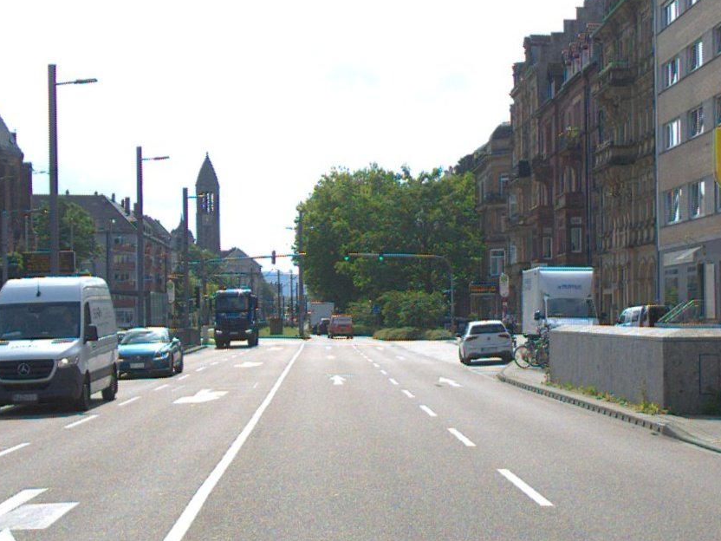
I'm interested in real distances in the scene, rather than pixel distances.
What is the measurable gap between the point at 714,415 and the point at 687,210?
42.4 metres

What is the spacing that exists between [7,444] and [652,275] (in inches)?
2091

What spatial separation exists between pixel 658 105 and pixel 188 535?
201 ft

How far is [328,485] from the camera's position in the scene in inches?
539

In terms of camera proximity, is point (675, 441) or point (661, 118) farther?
point (661, 118)

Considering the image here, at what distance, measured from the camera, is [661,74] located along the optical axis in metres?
68.4

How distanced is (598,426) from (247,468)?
27.8 ft

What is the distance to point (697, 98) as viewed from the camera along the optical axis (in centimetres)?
6167

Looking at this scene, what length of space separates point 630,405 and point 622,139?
2100 inches

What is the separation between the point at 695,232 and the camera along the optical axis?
62184 mm

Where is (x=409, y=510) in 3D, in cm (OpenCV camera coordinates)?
(41, 192, 1172)

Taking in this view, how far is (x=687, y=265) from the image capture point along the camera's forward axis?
63294mm

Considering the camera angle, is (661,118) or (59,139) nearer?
(59,139)

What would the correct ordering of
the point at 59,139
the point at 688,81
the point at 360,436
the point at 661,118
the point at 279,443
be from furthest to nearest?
the point at 661,118 > the point at 688,81 > the point at 59,139 > the point at 360,436 > the point at 279,443

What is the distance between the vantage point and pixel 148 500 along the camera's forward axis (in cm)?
1259

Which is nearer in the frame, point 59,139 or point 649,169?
point 59,139

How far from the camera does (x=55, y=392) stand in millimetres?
27451

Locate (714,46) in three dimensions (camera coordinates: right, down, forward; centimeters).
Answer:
(1519, -915, 6000)

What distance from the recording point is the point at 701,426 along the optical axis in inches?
807

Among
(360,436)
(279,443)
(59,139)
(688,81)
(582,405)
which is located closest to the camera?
(279,443)

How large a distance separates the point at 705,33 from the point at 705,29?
6.5 inches

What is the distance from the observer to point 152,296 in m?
64.4

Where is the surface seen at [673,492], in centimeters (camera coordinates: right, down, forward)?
(296, 201, 1311)
